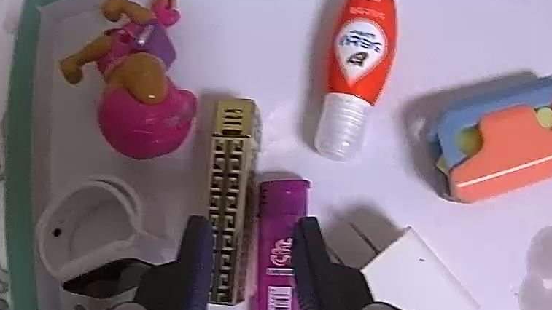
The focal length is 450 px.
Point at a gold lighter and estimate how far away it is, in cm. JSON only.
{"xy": [231, 195], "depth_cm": 16.6}
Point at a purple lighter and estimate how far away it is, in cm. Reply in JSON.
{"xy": [280, 297], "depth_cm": 15.9}
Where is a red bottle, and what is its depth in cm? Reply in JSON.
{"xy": [355, 65], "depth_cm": 17.4}
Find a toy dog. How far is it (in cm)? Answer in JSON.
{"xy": [136, 94], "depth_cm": 16.7}
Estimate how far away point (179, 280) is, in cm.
9.0
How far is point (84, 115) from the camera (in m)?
0.213
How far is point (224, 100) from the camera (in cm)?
17.8
